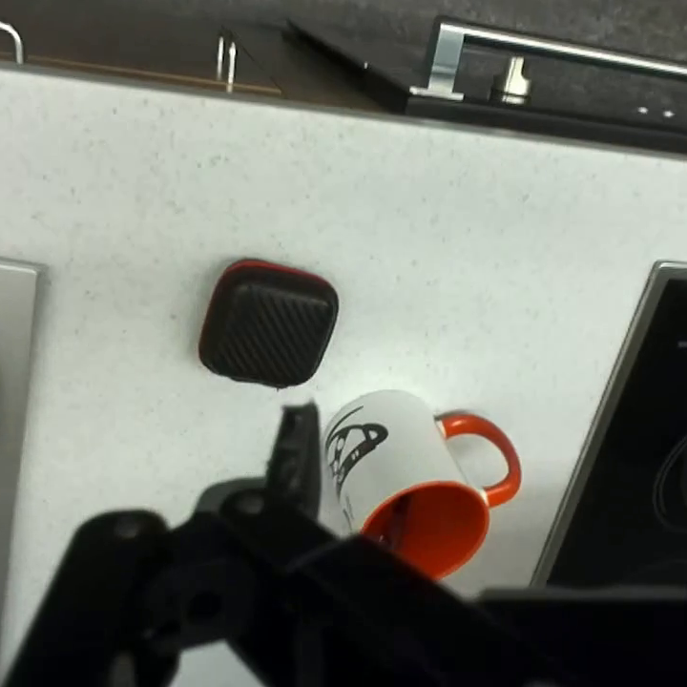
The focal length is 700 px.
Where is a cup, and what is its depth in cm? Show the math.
Location: (416, 509)
Edges: (331, 420), (488, 517)
Apparent span = sqrt((488 - 331)^2 + (517 - 420)^2) = 185 px
Physical span: about 12.1 cm
Distance = focal length * physical span / apparent span = 700 * 12.1 / 185 = 45.8 cm
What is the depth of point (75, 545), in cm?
10.5
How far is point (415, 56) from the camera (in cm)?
73.3
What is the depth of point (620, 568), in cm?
62.7
